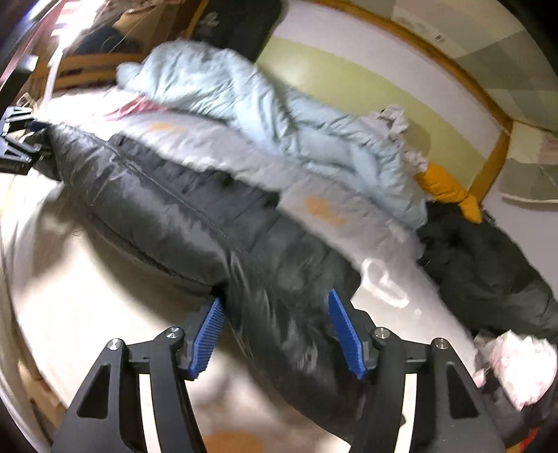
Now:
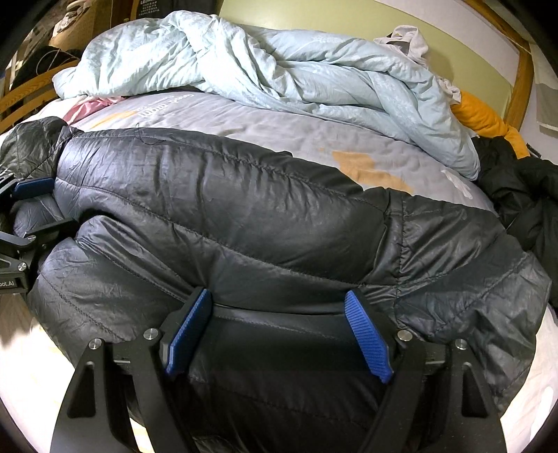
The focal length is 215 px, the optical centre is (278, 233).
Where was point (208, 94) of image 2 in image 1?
[234, 132]
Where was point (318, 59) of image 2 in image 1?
[318, 127]
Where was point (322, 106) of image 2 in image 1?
[310, 163]
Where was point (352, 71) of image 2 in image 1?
[338, 140]
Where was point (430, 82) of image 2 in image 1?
[394, 156]
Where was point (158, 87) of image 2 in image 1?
[199, 111]
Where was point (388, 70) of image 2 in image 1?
[364, 144]
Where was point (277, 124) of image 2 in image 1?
[278, 170]
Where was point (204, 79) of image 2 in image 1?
[235, 119]
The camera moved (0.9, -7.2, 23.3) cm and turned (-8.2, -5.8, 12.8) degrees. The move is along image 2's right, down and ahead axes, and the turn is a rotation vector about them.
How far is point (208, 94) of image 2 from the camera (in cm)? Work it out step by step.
Match in image 1: (234, 132)
Lens distortion: too large to triangulate
Estimated depth ≈ 52.6 cm
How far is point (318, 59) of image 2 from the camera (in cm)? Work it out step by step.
Match in image 1: (318, 127)
Lens distortion: too large to triangulate
Estimated depth ≈ 43.0 cm
